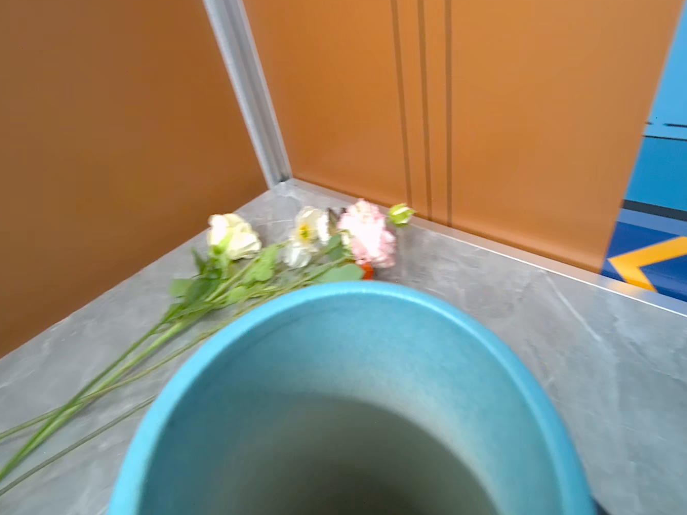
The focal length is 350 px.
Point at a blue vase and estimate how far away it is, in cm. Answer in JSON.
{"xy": [434, 446], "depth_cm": 8.6}
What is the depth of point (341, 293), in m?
0.076
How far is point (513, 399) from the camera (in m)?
0.064
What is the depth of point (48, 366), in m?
0.430
